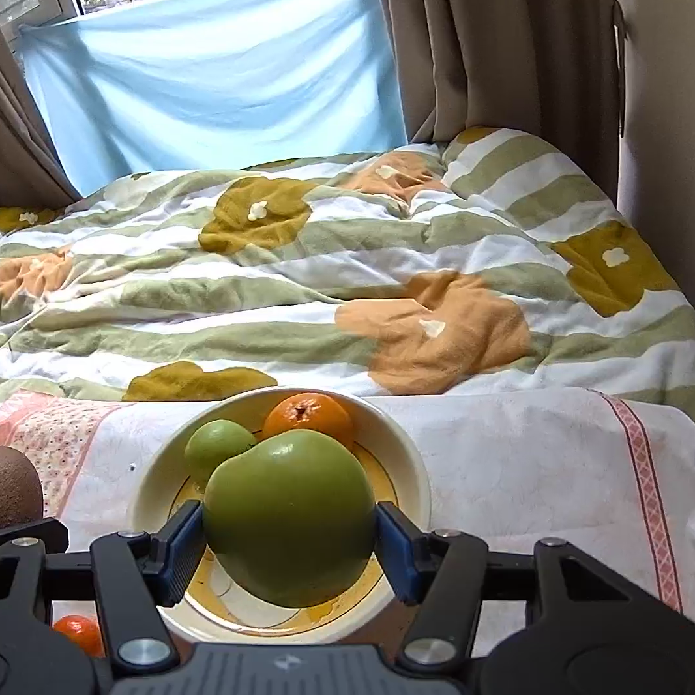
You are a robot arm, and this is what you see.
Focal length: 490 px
First claim: the large orange at pixel (309,411) is not nearer the camera than the green apple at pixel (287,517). Second claim: the green apple is not nearer the camera than the large orange at pixel (309,411). Which is mistaken, the second claim or the first claim?
The second claim

If this photo were flipped upside down, would the green apple appear below the large orange at pixel (309,411)?
No

A curtain is raised over the photo from its bottom edge. Which of the green apple or the large orange at pixel (309,411) gets covered first?
The green apple

